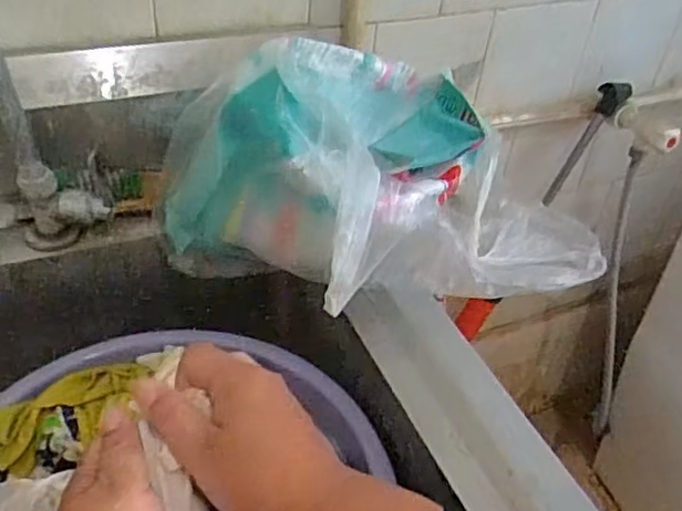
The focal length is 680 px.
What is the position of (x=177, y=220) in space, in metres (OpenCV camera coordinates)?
(-0.137, -0.029, 0.568)

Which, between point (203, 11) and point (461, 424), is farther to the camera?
point (203, 11)

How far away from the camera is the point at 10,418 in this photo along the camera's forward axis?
507 mm

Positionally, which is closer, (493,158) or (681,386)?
(493,158)

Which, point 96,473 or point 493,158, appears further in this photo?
point 493,158

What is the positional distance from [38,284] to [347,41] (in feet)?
1.225

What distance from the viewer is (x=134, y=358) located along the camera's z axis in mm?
569

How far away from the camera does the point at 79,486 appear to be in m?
0.338

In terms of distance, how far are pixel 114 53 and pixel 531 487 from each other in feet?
1.553

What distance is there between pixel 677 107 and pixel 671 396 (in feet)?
1.369

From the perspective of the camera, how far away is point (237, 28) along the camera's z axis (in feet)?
2.099

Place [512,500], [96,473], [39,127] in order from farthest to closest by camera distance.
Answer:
1. [39,127]
2. [512,500]
3. [96,473]

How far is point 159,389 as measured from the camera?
367mm

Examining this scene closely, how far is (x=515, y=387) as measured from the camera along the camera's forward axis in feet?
4.148

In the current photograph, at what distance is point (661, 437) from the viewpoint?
1.036 m

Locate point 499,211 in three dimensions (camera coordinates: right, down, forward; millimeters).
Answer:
(142, -39, 606)

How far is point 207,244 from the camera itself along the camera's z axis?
0.570m

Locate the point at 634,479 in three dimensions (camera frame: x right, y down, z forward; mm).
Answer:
(485, 370, 1114)

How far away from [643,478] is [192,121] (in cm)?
96.0

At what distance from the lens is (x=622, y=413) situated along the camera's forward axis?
1.109 m

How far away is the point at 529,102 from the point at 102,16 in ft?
1.691

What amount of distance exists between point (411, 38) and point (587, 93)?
0.284 metres

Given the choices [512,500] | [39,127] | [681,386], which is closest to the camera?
[512,500]
